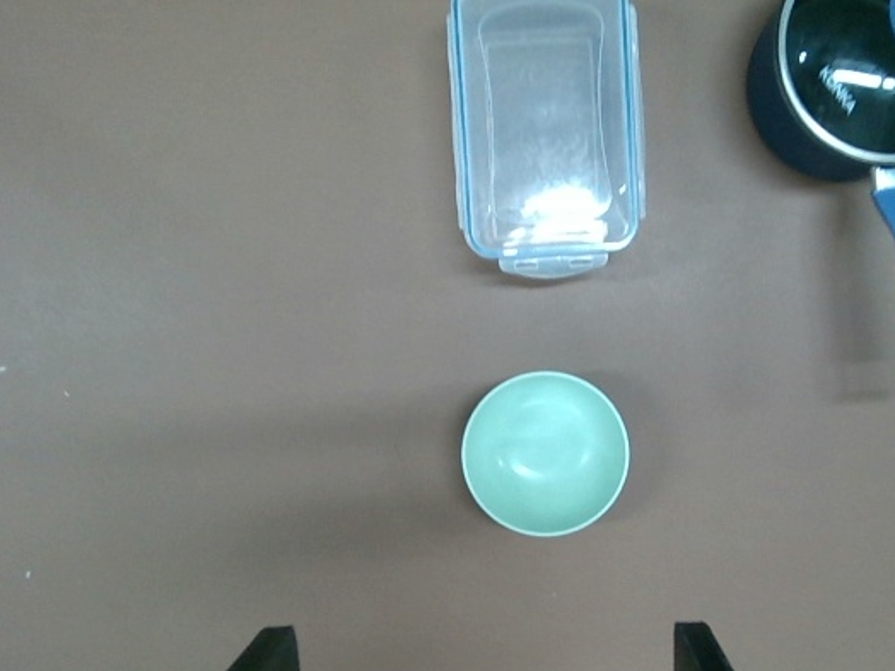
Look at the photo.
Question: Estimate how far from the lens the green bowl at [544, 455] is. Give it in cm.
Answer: 57.3 centimetres

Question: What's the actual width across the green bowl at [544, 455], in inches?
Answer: 5.4 inches

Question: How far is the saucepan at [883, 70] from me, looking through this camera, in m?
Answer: 0.486 metres

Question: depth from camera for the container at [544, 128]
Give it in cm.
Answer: 52.3 centimetres

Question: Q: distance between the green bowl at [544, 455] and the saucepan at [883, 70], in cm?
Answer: 39.5 centimetres

